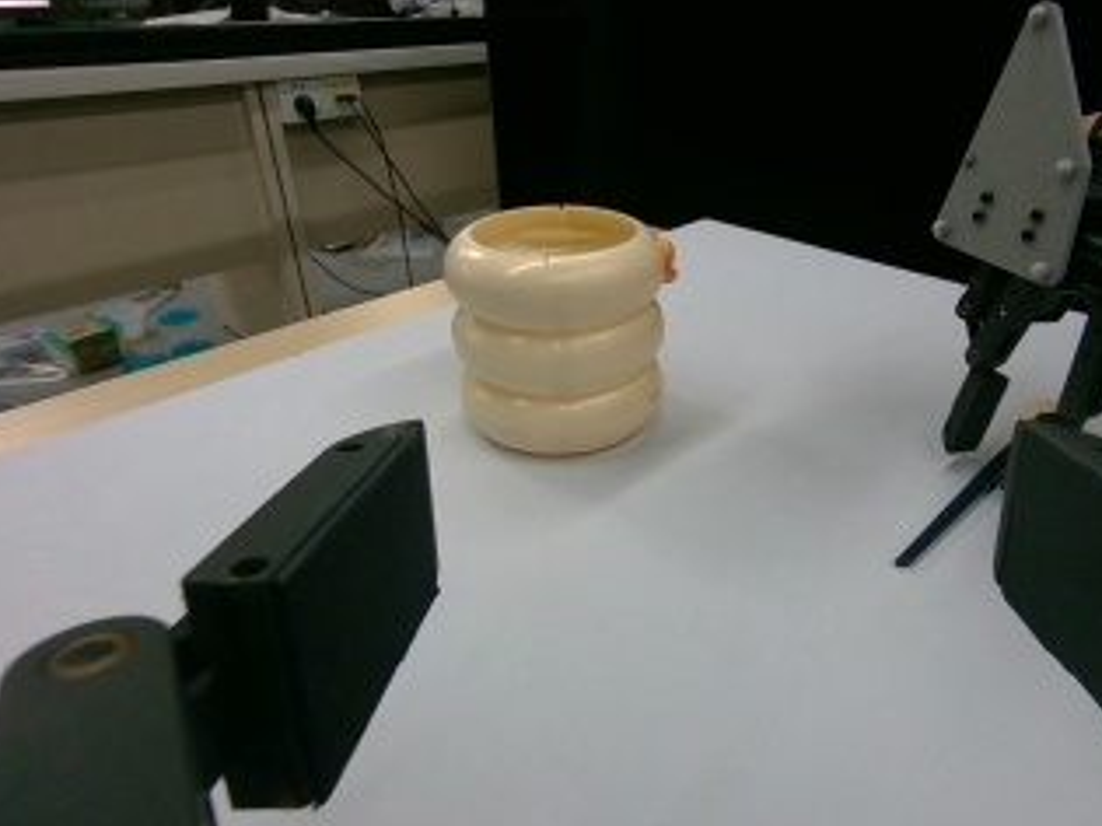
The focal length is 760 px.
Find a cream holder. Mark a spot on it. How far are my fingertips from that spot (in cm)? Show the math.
Where the fingertips would meet: pixel (722, 460), depth ≈ 11.4 cm
Cream holder: pixel (557, 274), depth ≈ 32.0 cm
Forward = object depth − fingertip depth = 32.0 − 11.4 = 20.6 cm
Right of the fingertips ≈ -5.2 cm
Down from the fingertips ≈ -6.4 cm
Total distance = √(forward² + right² + down²) = √(20.6² + (-5.2)² + (-6.4)²) = 22.2 cm
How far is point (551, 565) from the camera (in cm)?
30.2
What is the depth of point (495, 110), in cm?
142.7
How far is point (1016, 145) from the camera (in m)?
0.258
